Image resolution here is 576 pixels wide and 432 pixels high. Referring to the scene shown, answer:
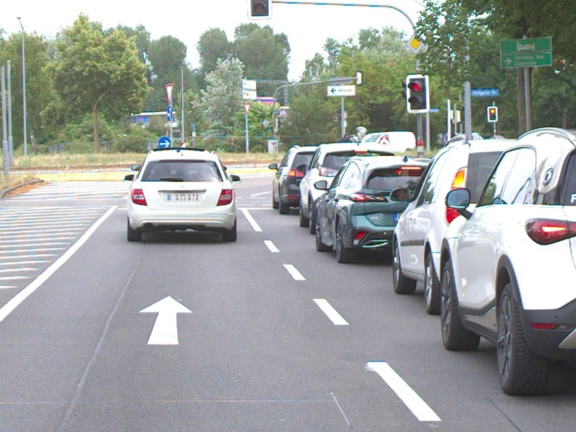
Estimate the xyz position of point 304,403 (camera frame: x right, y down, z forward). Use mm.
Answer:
(97, 1089, 11473)

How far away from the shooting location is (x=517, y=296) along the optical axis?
12153mm

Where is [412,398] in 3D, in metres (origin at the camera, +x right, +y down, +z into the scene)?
(0.75, 1.09, 11.81)

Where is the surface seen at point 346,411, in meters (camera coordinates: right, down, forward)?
(0.33, 1.12, 11.28)

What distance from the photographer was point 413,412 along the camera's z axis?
11090mm

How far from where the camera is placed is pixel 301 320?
17186 millimetres

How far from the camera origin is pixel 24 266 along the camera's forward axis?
958 inches

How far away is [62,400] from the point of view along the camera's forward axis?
1164 centimetres

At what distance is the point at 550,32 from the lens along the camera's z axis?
32.8 m

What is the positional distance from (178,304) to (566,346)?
7.96 metres

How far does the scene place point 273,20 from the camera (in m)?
50.4

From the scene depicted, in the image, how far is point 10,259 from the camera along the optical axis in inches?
1017

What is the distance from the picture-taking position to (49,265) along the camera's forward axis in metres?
24.5
